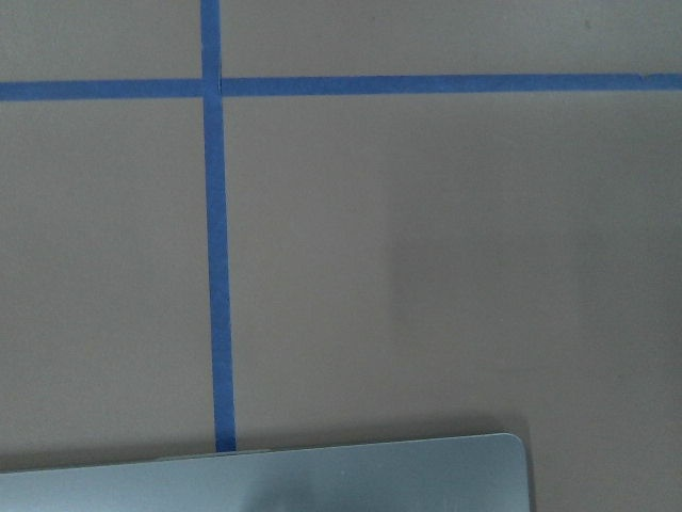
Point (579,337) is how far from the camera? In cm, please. That's 26.4 cm.
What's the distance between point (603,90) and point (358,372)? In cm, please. Roughly 20.6 cm.
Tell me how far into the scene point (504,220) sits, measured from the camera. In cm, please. 26.6 cm from the camera.
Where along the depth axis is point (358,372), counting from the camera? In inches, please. Maybe 10.0 in.
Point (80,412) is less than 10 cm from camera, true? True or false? False
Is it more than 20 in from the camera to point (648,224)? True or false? False
